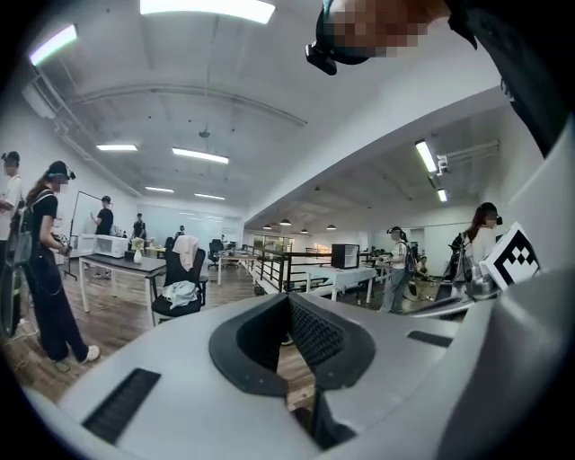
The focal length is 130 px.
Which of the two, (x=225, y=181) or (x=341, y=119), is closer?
(x=341, y=119)

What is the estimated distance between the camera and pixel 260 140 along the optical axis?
3.057 m

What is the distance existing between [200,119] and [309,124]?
7.898ft

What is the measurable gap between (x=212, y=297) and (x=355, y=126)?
346.9cm

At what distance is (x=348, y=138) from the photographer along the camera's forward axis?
127.6 centimetres

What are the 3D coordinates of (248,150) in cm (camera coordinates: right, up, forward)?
(-104.5, 221.0, 346.5)

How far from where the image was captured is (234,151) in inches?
137.30

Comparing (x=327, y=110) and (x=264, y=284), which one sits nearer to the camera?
(x=327, y=110)

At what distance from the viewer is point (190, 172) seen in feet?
14.808

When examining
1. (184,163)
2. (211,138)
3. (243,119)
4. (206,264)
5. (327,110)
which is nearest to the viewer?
(327,110)

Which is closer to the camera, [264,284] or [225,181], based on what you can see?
[264,284]

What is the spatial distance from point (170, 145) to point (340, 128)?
14.631 feet

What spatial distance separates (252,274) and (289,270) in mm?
2283

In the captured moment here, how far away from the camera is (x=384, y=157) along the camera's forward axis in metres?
2.661

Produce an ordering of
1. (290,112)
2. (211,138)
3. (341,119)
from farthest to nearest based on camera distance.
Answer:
(211,138) > (290,112) > (341,119)

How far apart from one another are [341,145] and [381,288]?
12.921 ft

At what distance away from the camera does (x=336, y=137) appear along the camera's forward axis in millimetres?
1448

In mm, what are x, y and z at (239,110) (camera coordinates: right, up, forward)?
(-925, 2374, 2145)

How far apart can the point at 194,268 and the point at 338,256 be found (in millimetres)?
2380

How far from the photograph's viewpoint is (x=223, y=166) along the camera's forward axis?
4.263m

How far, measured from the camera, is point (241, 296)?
8.307 ft

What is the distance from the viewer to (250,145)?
10.594 feet

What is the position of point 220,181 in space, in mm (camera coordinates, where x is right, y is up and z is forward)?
(-2856, 2036, 5468)
